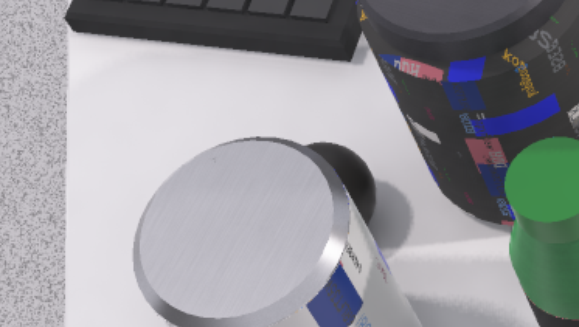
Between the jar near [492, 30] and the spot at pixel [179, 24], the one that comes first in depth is the jar near [492, 30].
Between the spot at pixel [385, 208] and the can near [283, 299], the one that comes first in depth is the can near [283, 299].
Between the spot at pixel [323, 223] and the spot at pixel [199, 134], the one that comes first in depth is the spot at pixel [323, 223].
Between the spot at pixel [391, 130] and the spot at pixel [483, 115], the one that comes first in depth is the spot at pixel [483, 115].
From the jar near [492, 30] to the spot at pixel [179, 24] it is 21.6 cm.
